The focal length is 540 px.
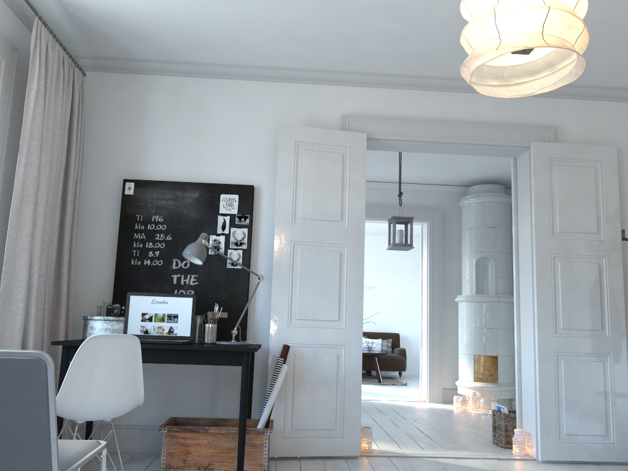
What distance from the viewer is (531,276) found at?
13.4ft

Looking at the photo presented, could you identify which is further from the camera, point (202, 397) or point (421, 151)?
point (421, 151)

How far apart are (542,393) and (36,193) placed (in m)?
3.60

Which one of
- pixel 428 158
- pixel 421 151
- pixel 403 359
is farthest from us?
pixel 403 359

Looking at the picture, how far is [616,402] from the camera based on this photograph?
3.90 metres

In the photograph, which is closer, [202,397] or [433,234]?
[202,397]

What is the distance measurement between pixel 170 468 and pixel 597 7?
3.70 metres

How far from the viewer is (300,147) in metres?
3.98

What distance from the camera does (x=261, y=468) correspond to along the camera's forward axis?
3.20 meters

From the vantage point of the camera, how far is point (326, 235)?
12.9ft

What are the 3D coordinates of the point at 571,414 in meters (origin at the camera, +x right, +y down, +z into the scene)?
(1.83, 1.20, 3.87)

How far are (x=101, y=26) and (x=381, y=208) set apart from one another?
4.34m

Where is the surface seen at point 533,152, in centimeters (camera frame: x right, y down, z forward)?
(167, -71, 414)

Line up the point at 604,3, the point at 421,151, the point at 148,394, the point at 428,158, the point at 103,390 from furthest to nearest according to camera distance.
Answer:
the point at 428,158 > the point at 421,151 > the point at 148,394 > the point at 604,3 > the point at 103,390

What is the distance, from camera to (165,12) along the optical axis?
3433 mm

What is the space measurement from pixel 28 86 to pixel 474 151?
316 cm

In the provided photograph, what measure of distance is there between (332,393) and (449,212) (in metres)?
4.14

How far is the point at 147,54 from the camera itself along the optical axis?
398 centimetres

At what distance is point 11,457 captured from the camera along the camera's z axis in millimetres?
1523

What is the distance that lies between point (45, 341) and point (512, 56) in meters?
3.04

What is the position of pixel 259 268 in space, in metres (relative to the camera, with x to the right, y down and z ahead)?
(-0.40, 0.17, 3.98)

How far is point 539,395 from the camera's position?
3.87m

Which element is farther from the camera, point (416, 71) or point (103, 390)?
point (416, 71)
